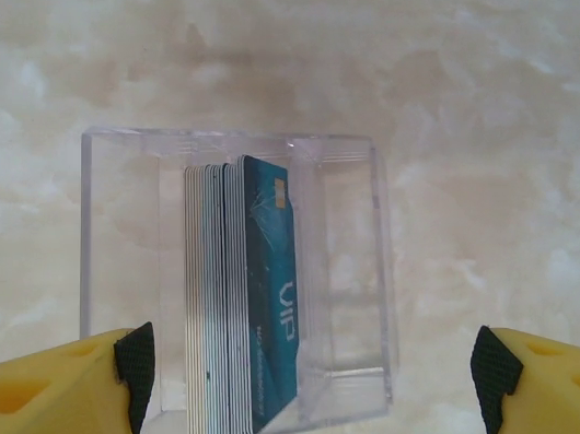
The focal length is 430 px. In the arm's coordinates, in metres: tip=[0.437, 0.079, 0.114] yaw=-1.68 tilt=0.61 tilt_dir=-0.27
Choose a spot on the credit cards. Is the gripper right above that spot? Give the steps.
Credit cards: pixel (270, 292)
Spot straight below the gripper: (292, 312)
Gap right in the image ≈ -0.008 m
Gap up in the image ≈ 0.007 m
Image right, in the arm's axes = (cos(yaw), sin(yaw)) = (cos(-1.68), sin(-1.68)) = (-0.109, -0.994)
Image up, in the arm's axes = (-sin(yaw), cos(yaw)) = (0.994, -0.109)
Move = gap right · image right + gap up · image up = -0.008 · (-0.109, -0.994) + 0.007 · (0.994, -0.109) = (0.008, 0.007) m
New position = tip + move = (0.437, 0.079) + (0.008, 0.007) = (0.445, 0.086) m
Length of the move = √(0.008² + 0.007²) = 0.011 m
Lined up (within 0.02 m)? 0.011 < 0.02, so yes
